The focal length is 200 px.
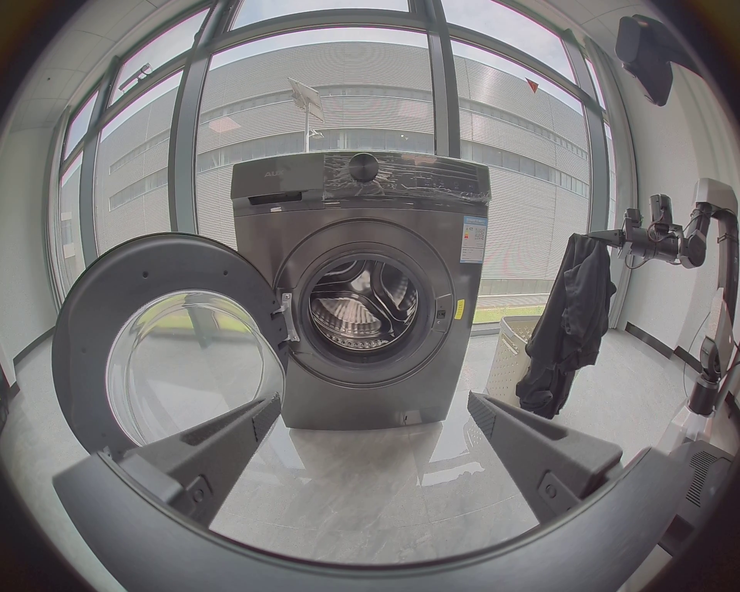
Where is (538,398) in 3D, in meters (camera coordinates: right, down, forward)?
(0.527, 0.320, 0.462)

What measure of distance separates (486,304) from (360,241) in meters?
1.184

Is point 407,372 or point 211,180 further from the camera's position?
point 211,180

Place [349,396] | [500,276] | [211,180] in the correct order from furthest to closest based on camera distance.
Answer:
[500,276], [211,180], [349,396]

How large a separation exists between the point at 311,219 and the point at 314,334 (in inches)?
11.13

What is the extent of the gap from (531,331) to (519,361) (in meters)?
0.285

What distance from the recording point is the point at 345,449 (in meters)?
0.573

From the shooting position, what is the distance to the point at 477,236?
0.427 meters

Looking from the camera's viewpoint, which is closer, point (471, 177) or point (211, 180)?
point (471, 177)

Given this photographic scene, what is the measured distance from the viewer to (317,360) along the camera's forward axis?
0.523 meters

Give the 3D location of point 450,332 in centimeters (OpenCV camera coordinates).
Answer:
(21.8, 9.8, 51.3)

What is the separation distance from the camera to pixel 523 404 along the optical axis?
533mm

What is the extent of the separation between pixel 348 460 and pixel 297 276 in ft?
1.945

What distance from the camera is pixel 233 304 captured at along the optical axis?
0.314 meters

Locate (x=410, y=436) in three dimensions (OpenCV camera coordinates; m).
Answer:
(0.147, 0.504, 0.618)

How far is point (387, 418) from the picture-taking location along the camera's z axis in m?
0.614

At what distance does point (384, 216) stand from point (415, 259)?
0.394 feet

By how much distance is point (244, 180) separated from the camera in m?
0.349

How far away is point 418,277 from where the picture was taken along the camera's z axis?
0.463m

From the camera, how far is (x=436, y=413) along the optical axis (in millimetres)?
633

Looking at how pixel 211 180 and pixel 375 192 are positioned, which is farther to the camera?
pixel 211 180

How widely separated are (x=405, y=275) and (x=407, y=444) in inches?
22.71

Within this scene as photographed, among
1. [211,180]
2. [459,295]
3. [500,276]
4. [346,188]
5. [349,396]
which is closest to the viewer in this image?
[346,188]
